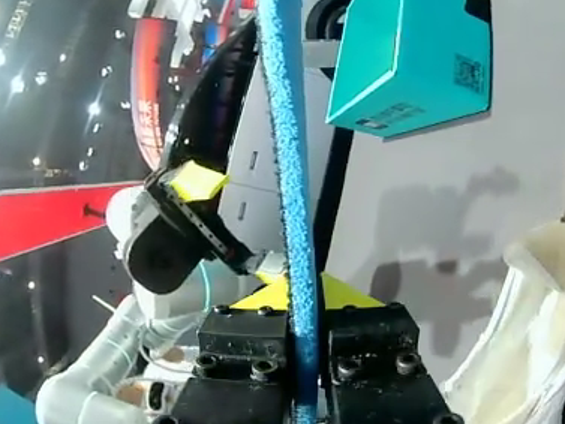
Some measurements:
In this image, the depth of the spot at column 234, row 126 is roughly 270.1 cm.
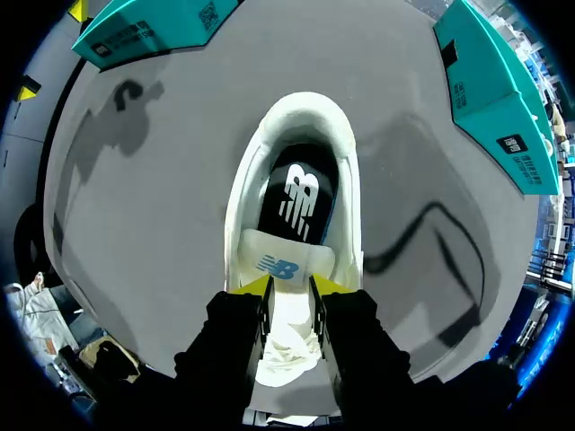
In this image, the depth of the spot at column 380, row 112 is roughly 19.5 cm.
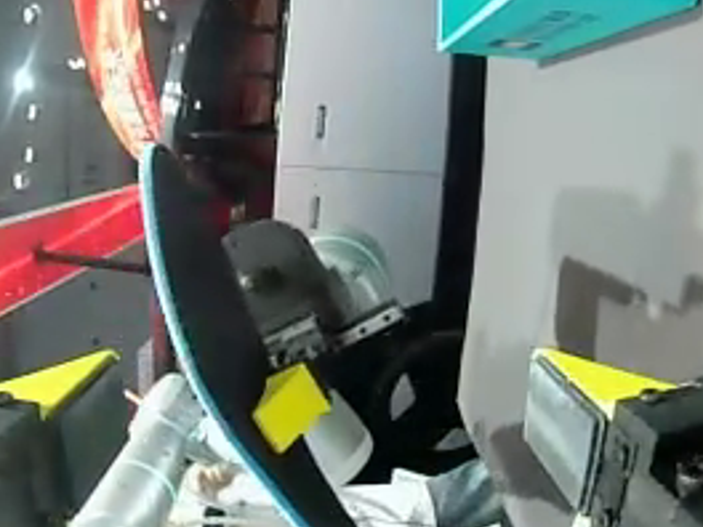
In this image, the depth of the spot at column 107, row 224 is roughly 595.5 cm.
